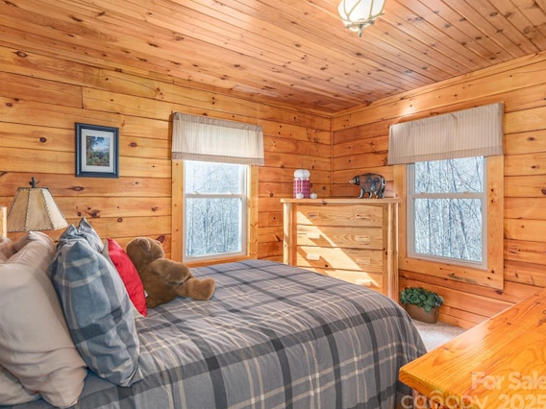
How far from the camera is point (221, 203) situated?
3.37m

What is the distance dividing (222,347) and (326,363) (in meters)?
0.44

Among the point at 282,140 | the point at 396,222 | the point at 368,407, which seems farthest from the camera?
the point at 282,140

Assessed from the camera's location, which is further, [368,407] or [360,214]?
[360,214]

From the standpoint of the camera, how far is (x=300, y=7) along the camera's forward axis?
188 cm

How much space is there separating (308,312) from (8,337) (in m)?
1.04

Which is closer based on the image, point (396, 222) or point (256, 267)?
point (256, 267)

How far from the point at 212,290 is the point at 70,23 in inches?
75.3

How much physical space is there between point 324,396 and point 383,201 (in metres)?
2.04

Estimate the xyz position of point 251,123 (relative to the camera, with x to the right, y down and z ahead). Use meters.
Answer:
(-0.24, -0.88, 3.50)

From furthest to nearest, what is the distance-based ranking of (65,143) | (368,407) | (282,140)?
(282,140) → (65,143) → (368,407)

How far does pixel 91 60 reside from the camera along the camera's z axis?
2.51m

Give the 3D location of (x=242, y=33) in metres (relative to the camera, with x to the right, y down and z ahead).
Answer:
(-0.21, -1.17, 2.19)

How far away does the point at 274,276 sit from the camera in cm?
205

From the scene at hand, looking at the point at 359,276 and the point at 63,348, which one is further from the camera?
the point at 359,276

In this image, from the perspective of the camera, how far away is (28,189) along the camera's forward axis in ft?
6.00

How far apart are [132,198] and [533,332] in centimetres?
272

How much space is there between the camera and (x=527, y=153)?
261cm

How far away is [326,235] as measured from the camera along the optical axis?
3.27 m

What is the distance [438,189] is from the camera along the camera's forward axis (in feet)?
10.5

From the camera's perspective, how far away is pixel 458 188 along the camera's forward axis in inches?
121

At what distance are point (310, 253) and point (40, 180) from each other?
2.44m

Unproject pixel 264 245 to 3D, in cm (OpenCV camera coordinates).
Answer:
(-9, 45, 362)
